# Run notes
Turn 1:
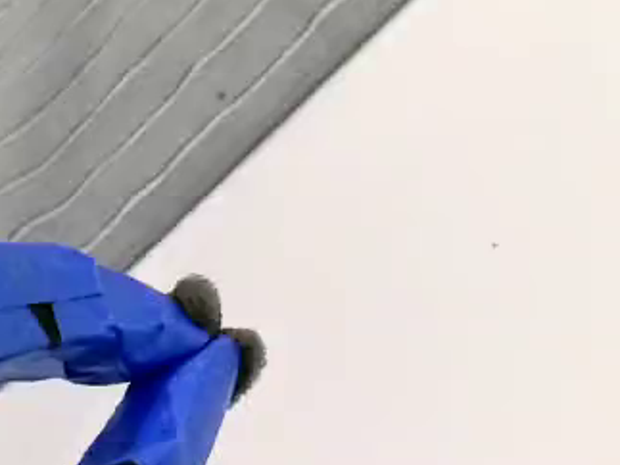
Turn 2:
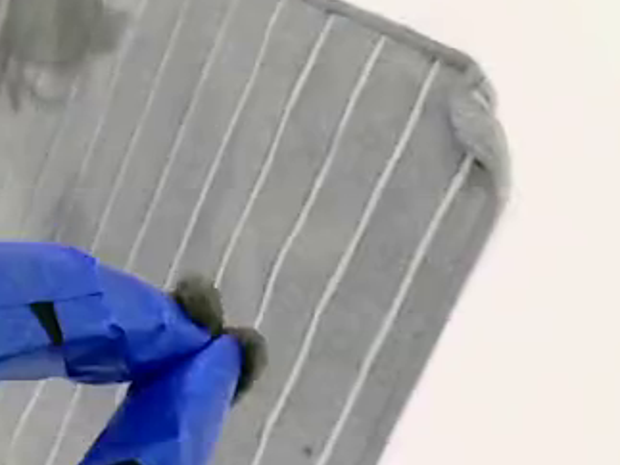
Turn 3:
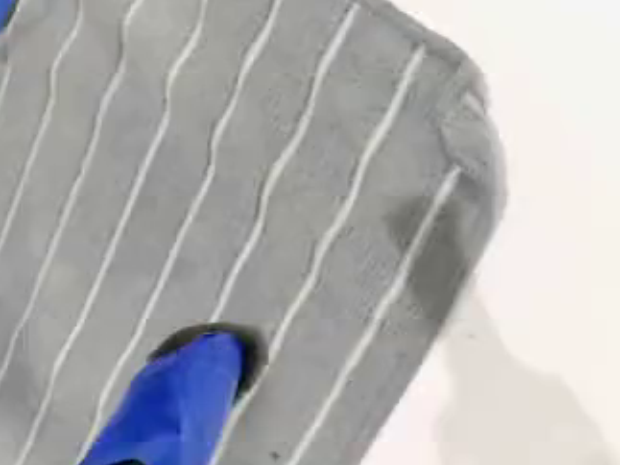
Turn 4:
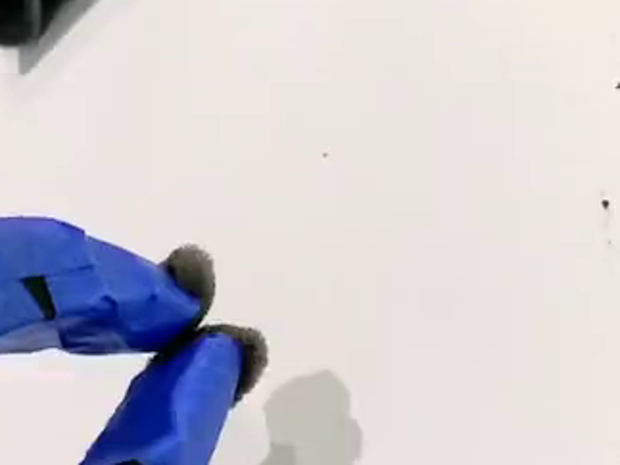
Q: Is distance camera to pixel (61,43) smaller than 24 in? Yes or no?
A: Yes
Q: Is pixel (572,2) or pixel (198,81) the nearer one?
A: Pixel (572,2)
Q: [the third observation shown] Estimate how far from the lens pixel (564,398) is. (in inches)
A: 9.0 in
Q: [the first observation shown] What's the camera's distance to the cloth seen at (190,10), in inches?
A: 11.1 in
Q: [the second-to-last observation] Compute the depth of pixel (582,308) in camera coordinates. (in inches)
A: 8.8 in
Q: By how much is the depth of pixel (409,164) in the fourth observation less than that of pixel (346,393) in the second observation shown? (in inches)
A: 4.8 in
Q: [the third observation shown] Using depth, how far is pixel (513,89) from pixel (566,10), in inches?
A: 0.9 in
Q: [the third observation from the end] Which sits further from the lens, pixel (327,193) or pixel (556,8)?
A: Pixel (327,193)
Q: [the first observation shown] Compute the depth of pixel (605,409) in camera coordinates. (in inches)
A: 6.8 in
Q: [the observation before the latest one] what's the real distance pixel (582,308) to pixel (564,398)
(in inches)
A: 1.0 in
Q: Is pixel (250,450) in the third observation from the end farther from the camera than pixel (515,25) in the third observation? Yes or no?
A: Yes
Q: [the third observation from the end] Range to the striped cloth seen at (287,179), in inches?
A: 11.6 in
